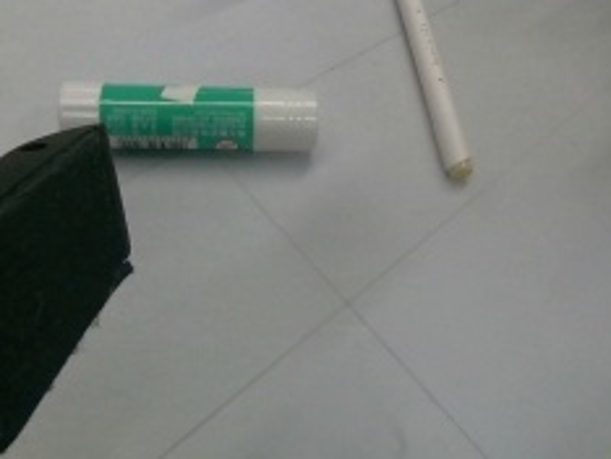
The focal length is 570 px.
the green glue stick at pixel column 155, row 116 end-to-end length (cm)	9.3
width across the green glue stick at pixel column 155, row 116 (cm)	2.4
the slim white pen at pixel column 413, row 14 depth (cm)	29.0
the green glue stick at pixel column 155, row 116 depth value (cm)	21.0
